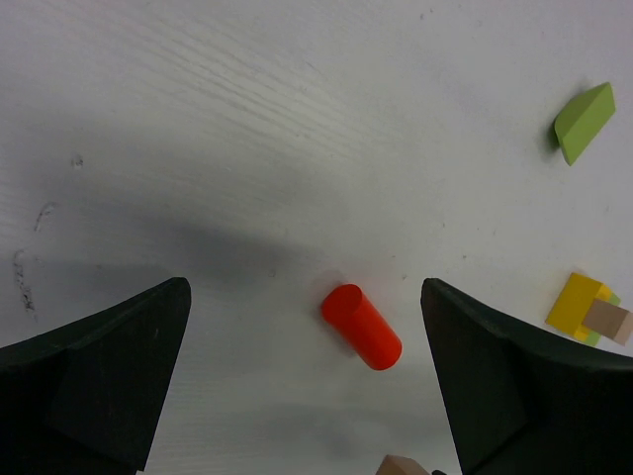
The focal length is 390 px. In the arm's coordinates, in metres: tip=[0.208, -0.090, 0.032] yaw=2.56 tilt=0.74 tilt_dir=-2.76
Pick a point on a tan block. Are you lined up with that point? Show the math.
Tan block: pixel (607, 320)
Going straight down, the gripper lands at: (265, 272)
Offset right in the image ≈ 0.269 m
Offset up in the image ≈ -0.073 m
Image right, in the arm's axes = (cos(yaw), sin(yaw)) = (cos(2.56), sin(2.56)) = (-0.836, 0.549)
Image up, in the arm's axes = (-sin(yaw), cos(yaw)) = (-0.549, -0.836)
Move = offset right × image right + offset up × image up = 0.269 × (-0.836, 0.549) + (-0.073) × (-0.549, -0.836) = (-0.185, 0.209) m
Goal = tip + move = (0.208, -0.090) + (-0.185, 0.209) = (0.023, 0.119) m
Distance to move = √((-0.185)² + 0.209²) = 0.279 m
Lined up (within 0.02 m)? 0.279 ≥ 0.02, so no
